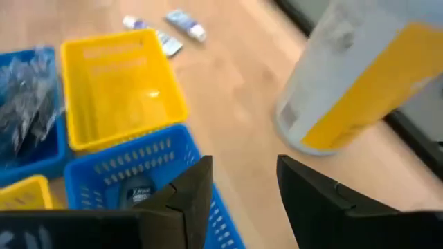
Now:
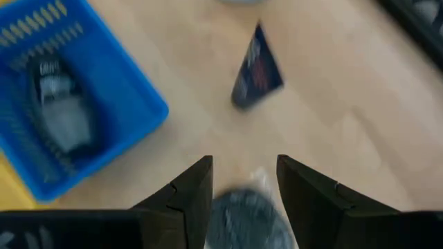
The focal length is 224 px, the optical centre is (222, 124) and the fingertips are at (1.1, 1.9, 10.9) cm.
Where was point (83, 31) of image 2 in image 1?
[173, 158]
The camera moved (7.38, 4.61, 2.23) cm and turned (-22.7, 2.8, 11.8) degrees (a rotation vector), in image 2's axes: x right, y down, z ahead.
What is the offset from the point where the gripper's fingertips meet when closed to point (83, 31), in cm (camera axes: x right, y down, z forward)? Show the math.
Same point in image 1: (173, 158)
Lens distortion: small
Without the rotation = (173, 158) rotated by (22.7, -2.8, -11.8) degrees = (160, 79)
Parallax in x = 160 − 83 = 77 px
Pixels from centre = 160 − 222 = -62 px
Depth = (focal length × move right − pixels from centre × move ahead) / parallax = (224 × 7.38 − (-62) × 2.23) / 77 = (1653.12 − (-138.26)) / 77 = 1791.38 / 77 = 23.3 cm
Right of the camera ≈ -14.7 cm
Down from the camera ≈ -9.8 cm
From the fingertips = (right, down, depth) − fingertips = (-14.7, -9.8, 23.3) − (1.1, 1.9, 10.9) = (-15.8, -11.7, 12.4) cm
Would closing now pinch that exact spot? no
